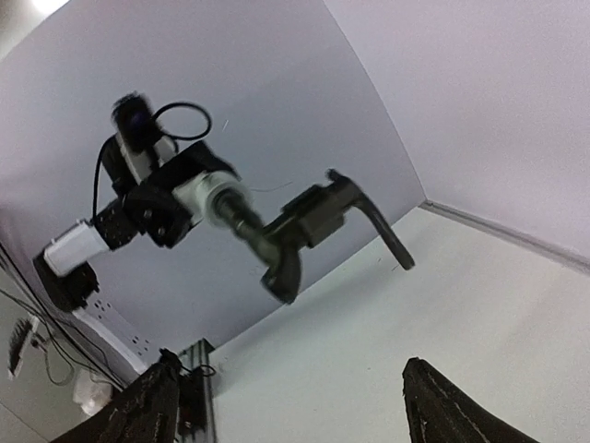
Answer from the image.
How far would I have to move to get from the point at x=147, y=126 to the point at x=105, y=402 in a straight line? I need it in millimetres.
From the point at x=147, y=126 to the point at x=105, y=402 it is 921 mm.
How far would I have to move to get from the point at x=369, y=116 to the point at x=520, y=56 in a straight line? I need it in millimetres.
From the point at x=369, y=116 to the point at x=520, y=56 it is 456 mm.
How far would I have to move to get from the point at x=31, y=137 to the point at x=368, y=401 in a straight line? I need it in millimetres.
From the point at x=31, y=137 to the point at x=368, y=401 it is 903 mm.
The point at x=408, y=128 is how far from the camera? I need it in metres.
From where the picture was taken, the point at x=408, y=128 is about 0.733 m away.
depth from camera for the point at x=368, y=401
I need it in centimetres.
The range from the camera to the point at x=368, y=401 is 44.5 cm.
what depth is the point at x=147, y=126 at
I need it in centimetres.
The point at x=147, y=126 sits 27.0 cm from the camera.
